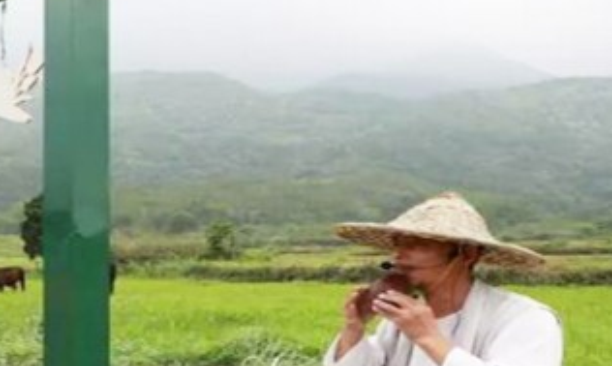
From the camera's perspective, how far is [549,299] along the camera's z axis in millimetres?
4462

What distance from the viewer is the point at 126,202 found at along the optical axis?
6512 mm

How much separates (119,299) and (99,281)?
171 centimetres

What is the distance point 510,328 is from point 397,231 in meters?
0.32

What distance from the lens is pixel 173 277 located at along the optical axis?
20.0 ft

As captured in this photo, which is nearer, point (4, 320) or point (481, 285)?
point (481, 285)

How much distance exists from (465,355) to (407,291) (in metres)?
0.32

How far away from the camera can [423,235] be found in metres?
2.30

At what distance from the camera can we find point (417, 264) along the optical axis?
2.38 metres

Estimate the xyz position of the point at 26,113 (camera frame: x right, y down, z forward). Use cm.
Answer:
(-127, -32, 470)

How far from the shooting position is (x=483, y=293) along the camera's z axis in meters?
2.37

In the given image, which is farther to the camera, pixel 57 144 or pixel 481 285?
pixel 57 144

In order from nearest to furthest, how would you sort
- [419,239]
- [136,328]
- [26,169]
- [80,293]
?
[419,239] < [80,293] < [136,328] < [26,169]

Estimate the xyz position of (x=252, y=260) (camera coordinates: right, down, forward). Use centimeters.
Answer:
(-30, 44, 593)

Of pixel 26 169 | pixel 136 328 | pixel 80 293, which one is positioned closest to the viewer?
pixel 80 293

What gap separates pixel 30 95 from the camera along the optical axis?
15.3ft

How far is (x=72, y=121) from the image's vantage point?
4332 mm

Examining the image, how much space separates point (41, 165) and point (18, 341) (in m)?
1.27

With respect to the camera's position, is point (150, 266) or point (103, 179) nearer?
point (103, 179)

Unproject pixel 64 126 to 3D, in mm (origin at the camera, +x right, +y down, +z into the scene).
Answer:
(-1012, -236, 4345)

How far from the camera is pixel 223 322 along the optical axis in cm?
550

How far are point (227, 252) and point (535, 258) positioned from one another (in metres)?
3.72

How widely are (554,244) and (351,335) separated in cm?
214
